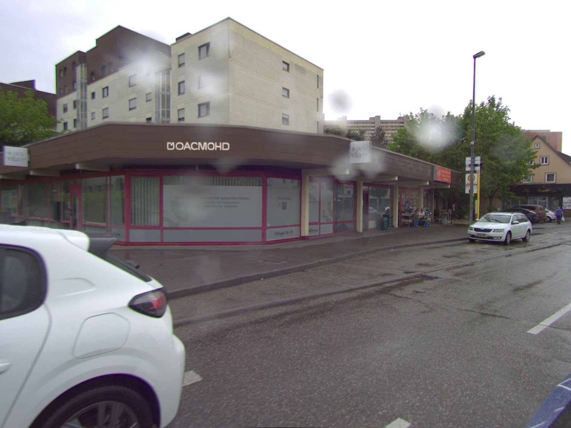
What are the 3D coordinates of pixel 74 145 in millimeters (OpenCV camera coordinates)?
(-7644, -2393, 12786)

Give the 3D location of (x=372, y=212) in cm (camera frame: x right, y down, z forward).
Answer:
(514, -7, 2091)

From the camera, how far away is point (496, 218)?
1847 centimetres

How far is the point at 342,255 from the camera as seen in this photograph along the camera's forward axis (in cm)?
1055

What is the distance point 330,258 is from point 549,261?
700 centimetres

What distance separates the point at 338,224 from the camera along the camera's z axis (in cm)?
1765

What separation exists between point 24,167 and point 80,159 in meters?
6.28

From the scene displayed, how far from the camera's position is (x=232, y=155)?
39.3 ft

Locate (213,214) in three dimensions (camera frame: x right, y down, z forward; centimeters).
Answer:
(-267, 2, 1324)

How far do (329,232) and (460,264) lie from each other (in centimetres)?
728

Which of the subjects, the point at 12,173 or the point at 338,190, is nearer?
the point at 338,190

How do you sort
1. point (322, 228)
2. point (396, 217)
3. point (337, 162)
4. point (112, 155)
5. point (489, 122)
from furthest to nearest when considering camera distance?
point (489, 122) > point (396, 217) > point (322, 228) > point (337, 162) > point (112, 155)

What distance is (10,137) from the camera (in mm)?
31956

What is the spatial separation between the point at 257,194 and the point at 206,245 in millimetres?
2651

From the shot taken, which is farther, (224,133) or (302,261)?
(224,133)

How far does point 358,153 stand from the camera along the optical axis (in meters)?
13.5

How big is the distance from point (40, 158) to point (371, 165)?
1416 centimetres

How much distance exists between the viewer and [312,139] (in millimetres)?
12260

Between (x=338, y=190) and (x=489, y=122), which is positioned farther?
(x=489, y=122)

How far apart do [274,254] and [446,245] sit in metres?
8.43

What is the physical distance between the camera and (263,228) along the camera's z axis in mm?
13451

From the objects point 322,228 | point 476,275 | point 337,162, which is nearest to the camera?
point 476,275

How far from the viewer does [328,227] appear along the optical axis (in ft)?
55.5
